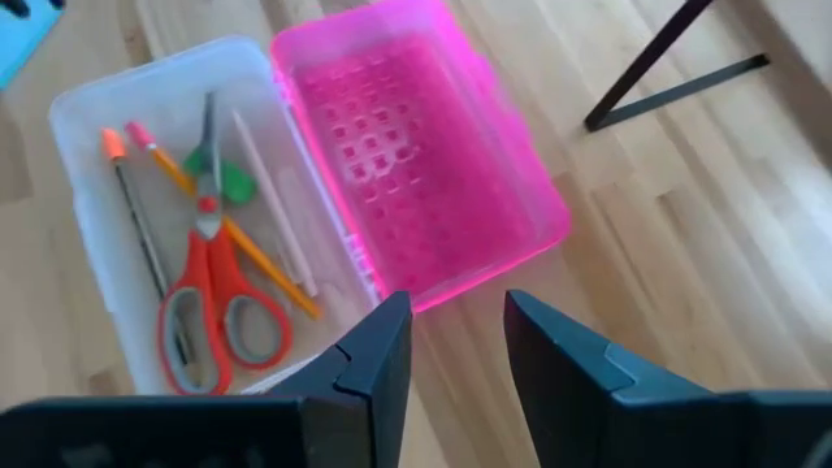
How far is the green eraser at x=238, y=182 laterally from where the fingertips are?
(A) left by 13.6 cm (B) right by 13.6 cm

A

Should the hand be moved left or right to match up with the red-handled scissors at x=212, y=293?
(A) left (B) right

A

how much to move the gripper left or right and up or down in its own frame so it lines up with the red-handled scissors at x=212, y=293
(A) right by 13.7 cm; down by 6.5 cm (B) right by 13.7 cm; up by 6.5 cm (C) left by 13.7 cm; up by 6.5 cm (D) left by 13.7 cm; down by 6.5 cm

D

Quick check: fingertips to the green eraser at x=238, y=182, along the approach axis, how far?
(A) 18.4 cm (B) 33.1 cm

A

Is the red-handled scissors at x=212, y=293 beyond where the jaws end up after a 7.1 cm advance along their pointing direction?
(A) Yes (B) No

A

